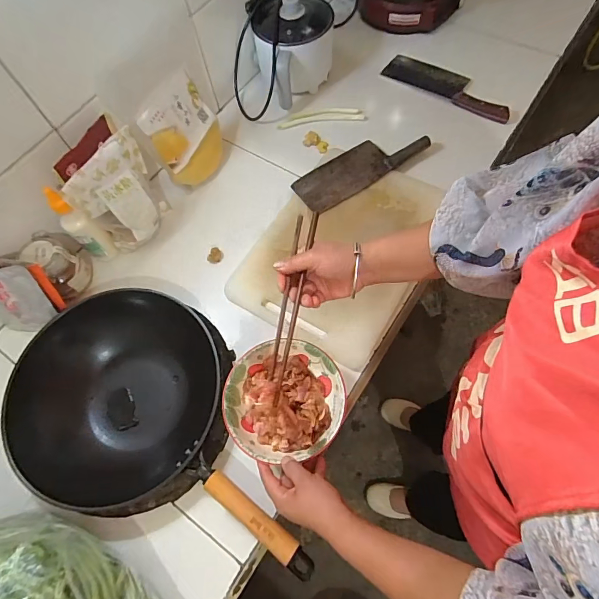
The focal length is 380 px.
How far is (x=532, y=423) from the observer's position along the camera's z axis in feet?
0.894

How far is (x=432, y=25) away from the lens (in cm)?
89.8

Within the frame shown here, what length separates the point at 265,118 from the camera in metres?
0.840

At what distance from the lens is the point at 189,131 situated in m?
0.728

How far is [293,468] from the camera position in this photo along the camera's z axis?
49.6cm

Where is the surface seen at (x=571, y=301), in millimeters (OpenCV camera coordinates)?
(189, 2, 267)

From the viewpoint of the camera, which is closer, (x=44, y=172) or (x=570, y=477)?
(x=570, y=477)

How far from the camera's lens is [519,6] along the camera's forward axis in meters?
0.977

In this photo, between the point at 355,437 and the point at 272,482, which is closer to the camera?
the point at 272,482

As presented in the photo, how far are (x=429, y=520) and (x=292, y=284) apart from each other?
0.908m

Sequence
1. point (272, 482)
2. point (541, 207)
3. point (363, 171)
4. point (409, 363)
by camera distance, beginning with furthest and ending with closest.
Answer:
point (409, 363), point (363, 171), point (272, 482), point (541, 207)

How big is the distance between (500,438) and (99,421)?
1.967 ft

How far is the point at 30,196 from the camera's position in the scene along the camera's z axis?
626 millimetres

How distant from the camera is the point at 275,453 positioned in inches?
21.56

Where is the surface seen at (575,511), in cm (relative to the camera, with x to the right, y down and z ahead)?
(16.6, 12.7, 23.0)

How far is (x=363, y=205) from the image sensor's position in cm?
72.8

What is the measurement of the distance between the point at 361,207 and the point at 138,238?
42.4 centimetres

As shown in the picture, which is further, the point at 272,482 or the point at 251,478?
the point at 251,478

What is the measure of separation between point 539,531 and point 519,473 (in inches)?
1.41

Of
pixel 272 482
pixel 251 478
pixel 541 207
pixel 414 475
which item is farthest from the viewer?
pixel 414 475

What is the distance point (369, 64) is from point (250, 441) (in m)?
0.860

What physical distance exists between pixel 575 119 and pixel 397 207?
1679 mm

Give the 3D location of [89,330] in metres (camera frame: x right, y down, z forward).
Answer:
(-0.323, 0.048, 0.590)
